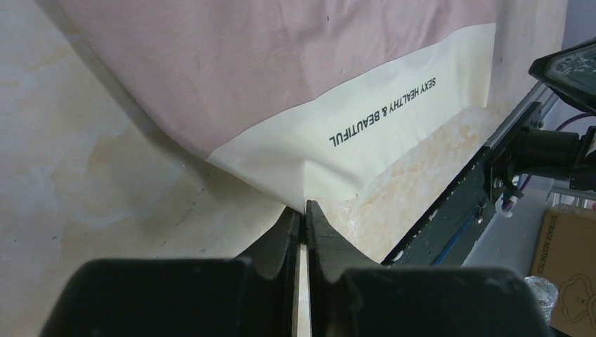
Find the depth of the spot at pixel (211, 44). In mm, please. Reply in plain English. In camera coordinates, the spot at pixel (211, 44) has a depth of 125 mm.
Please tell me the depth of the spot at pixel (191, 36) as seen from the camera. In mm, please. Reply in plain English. Looking through the camera, the spot at pixel (191, 36) is about 119 mm away.
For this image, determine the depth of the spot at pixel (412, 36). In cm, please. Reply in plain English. The z-distance from the camera to the spot at pixel (412, 36) is 21.9 cm.
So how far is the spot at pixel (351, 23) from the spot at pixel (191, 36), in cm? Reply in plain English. The estimated distance from the spot at pixel (191, 36) to the spot at pixel (351, 23) is 9.6 cm.
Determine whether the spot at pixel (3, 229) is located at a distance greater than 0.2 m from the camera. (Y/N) N
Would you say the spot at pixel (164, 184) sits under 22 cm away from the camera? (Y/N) Y
